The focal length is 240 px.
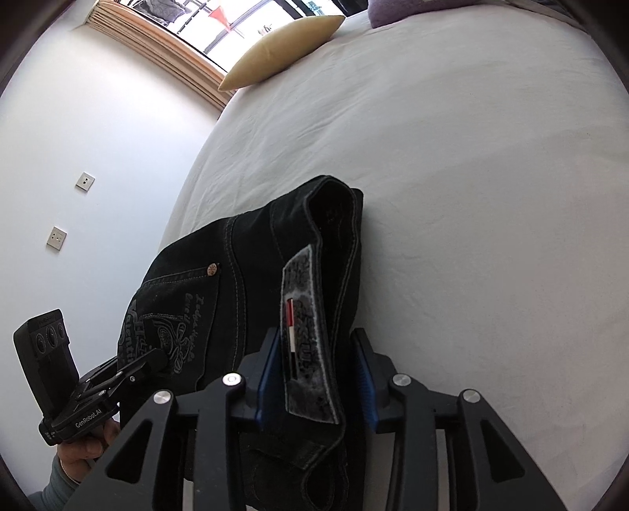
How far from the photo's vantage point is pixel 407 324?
10.4 cm

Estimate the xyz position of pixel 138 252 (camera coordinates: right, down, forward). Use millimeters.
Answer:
(-807, -82, 887)

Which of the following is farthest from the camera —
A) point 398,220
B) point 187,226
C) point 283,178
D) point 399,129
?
point 187,226

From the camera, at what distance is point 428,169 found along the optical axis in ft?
0.404

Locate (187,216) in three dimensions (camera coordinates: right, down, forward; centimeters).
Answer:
(-20.7, -8.9, 34.7)

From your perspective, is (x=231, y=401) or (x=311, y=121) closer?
(x=231, y=401)

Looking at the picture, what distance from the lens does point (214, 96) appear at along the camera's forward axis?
1.331 metres

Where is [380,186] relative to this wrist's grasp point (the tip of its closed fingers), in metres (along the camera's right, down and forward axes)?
(0.040, -0.089, 0.010)

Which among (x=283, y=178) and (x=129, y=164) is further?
(x=129, y=164)

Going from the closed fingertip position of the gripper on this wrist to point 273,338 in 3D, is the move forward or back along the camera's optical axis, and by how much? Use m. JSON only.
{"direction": "back", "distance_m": 0.028}

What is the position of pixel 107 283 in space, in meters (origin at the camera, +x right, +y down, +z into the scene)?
(-0.873, 0.054, 0.733)

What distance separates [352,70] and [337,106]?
0.097 metres

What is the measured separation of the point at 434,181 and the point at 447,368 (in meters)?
0.099

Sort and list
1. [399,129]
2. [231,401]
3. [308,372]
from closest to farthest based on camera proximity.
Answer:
[231,401] < [308,372] < [399,129]

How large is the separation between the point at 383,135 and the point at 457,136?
57 millimetres

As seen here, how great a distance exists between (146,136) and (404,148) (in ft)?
4.808

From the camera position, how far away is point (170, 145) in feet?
3.583

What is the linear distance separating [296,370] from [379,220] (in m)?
0.091

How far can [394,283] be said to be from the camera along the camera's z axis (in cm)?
11.4

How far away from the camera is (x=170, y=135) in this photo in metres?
1.094

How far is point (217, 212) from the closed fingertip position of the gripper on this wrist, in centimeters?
21.5

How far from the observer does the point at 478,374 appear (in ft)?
0.254

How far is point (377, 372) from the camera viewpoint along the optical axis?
7.9cm

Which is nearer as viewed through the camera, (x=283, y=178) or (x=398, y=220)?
(x=398, y=220)

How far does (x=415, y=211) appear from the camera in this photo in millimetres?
120

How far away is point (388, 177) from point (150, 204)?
4.052 ft

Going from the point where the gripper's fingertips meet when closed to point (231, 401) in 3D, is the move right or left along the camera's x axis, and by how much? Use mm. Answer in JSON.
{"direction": "left", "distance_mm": 27}
